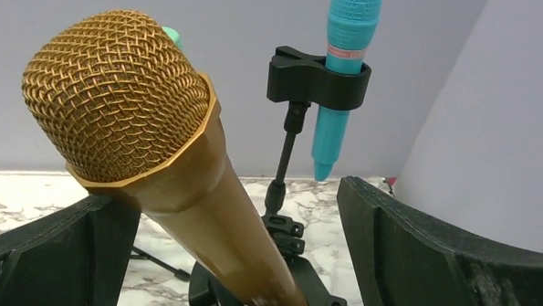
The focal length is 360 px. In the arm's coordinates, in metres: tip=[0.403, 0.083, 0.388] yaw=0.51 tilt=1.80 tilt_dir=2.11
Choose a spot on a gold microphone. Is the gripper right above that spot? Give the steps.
Gold microphone: pixel (118, 99)
Going straight down, the gripper lands at: (227, 288)
Gap right in the image: about -0.032 m
Gap up in the image: about -0.036 m, ignoring height (the point only appears above the landing spot because of the viewpoint)
Image right, in the arm's axes = (cos(yaw), sin(yaw)) = (cos(0.51), sin(0.51)) = (0.873, 0.488)
Image up, in the arm's axes = (-sin(yaw), cos(yaw)) = (-0.488, 0.873)
Move = gap right * image right + gap up * image up = -0.032 * (0.873, 0.488) + (-0.036) * (-0.488, 0.873) = (-0.010, -0.047) m
Target = tip + move = (0.403, 0.083) + (-0.010, -0.047) = (0.393, 0.036) m
Length of the move = sqrt((-0.010)^2 + (-0.047)^2) = 0.048 m
Lined up (within 0.02 m)? 0.048 >= 0.02, so no
